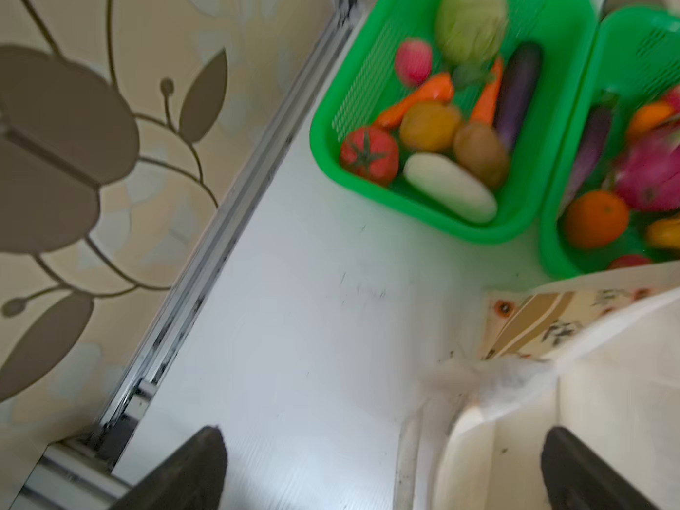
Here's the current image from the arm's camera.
Query: Tell me the distance from the viewpoint to the spot at pixel [465, 228].
A. 0.488 m
B. 0.330 m
Result: B.
Query: Tell me the distance from the viewpoint to the spot at pixel [136, 85].
A. 0.176 m
B. 0.092 m
C. 0.642 m
D. 0.336 m
Result: D.
Query: Tell me the distance from the viewpoint to the spot at pixel [55, 22].
A. 0.080 m
B. 0.491 m
C. 0.146 m
D. 0.268 m
Result: D.
Query: Tell me the distance from the viewpoint to the spot at pixel [260, 504].
A. 0.661 m
B. 0.369 m
C. 0.206 m
Result: B.
Query: Tell me the distance from the viewpoint to the spot at pixel [552, 460].
A. 0.172 m
B. 0.081 m
Result: B.
